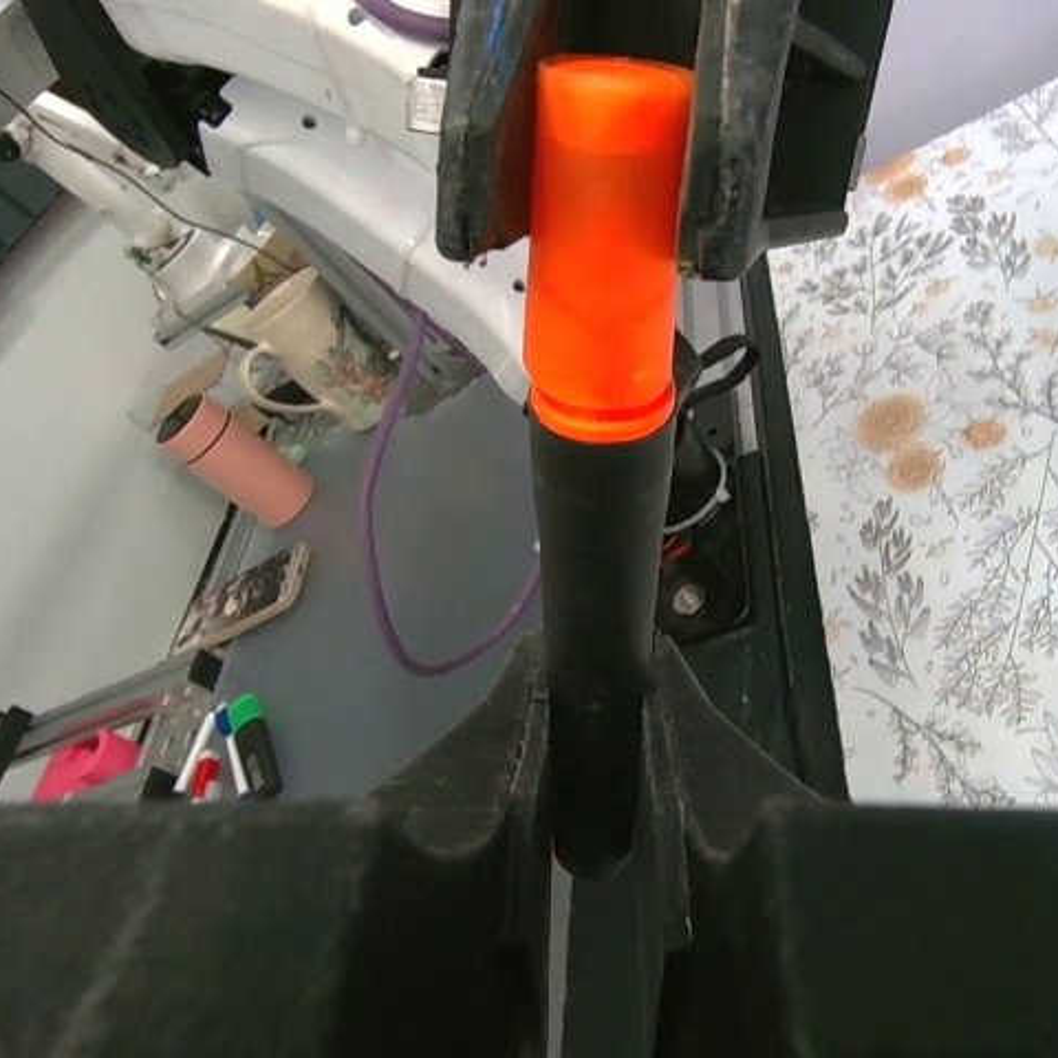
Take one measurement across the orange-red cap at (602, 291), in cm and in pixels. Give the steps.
Real span ≈ 3.6 cm
Edge pixels: (594, 442), (616, 61)
Span in pixels = sqrt((616 - 594)^2 + (442 - 61)^2) = 382 px
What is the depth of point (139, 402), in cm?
241.8
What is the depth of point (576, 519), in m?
0.10
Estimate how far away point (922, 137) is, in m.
0.65
